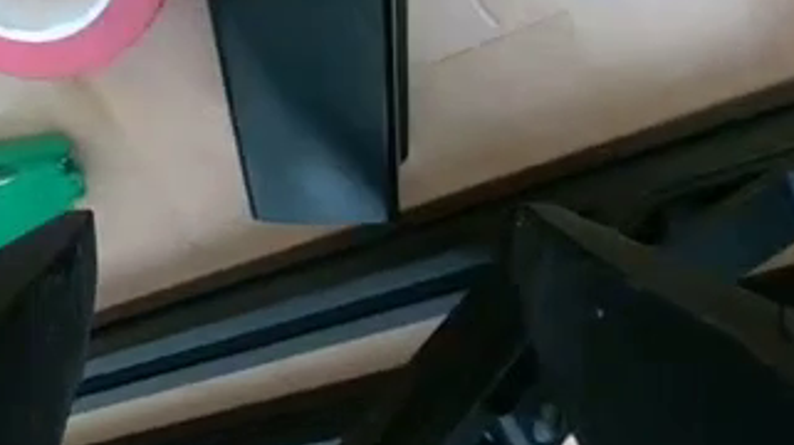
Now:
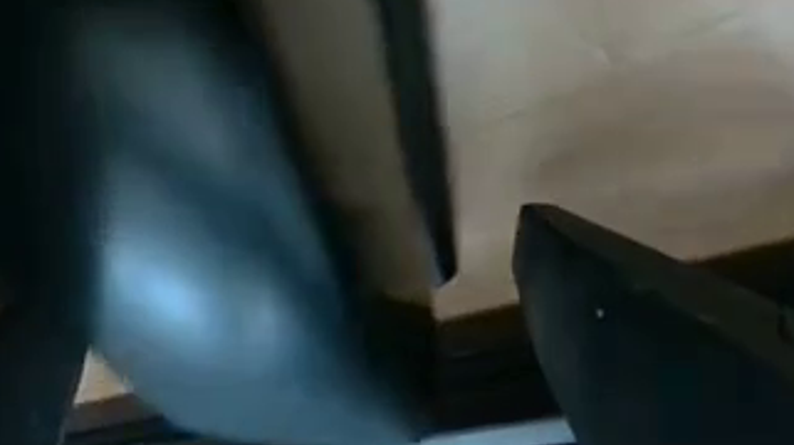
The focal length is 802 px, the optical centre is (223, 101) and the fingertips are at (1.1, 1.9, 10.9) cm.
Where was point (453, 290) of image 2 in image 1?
[407, 186]
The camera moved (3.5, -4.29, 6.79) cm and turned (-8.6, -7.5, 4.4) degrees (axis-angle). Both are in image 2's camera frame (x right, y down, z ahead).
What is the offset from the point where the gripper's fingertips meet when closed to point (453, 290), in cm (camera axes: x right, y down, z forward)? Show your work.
Same point in image 1: (407, 186)
Lens distortion: small
Without the rotation = (407, 186) rotated by (8.6, 7.5, -4.4) degrees = (522, 47)
Disparity in y = 47 - 290 = -243 px
Pixels from centre = 47 - 101 = -54 px
Depth = (focal length * move down - pixels from centre * move ahead) / disparity = (802 * (-4.29) - (-54) * 6.79) / (-243) = (-3440.58 - (-366.66)) / (-243) = -3073.92 / (-243) = 12.6 cm
Right of the camera = (x - centre x) * depth / focal length = (453 - 223) * 12.6 / 802 = 3.6 cm
Down from the camera = (y - centre y) * depth / focal length = (290 - 101) * 12.6 / 802 = 3.0 cm
From the fingertips = (right, down, depth) - fingertips = (3.6, 3.0, 12.6) - (1.1, 1.9, 10.9) = (2.5, 1.1, 1.7) cm
Between the fingers? maybe
